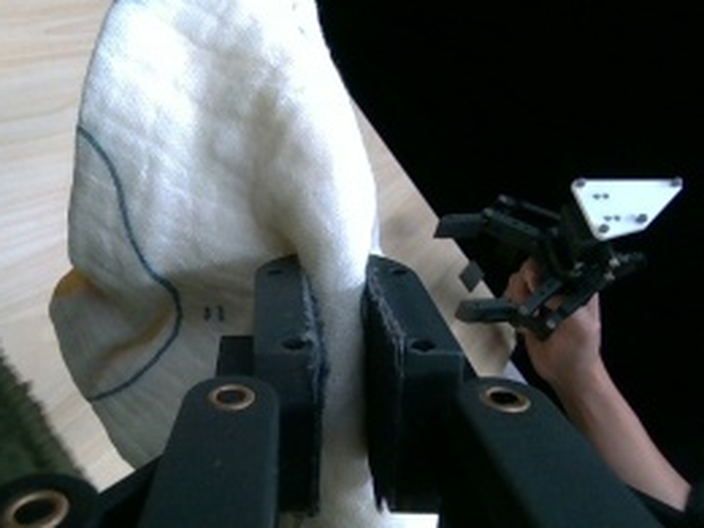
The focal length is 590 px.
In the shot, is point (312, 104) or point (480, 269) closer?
point (312, 104)

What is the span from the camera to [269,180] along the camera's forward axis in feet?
0.351

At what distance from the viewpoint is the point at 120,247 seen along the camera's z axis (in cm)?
11.9

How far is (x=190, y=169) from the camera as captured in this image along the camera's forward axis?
11.4 centimetres

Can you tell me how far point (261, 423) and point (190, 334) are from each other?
0.071m

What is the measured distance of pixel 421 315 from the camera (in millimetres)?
88

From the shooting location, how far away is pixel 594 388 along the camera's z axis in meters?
0.581

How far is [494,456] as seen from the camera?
64 mm

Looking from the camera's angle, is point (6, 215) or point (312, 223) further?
point (6, 215)

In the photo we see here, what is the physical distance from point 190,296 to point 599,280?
1.399 feet

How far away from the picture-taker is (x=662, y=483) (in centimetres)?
57.6

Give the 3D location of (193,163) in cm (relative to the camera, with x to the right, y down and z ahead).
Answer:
(-3.1, -2.0, 11.4)

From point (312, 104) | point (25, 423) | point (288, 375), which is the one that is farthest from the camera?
point (25, 423)

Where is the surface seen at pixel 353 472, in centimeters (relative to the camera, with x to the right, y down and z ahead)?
(0.0, 3.3, 9.4)

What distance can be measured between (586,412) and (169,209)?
21.88 inches

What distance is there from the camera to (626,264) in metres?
0.475

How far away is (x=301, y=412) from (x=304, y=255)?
33mm

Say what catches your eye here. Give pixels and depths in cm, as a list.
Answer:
- cloth (220,174): 11.4 cm
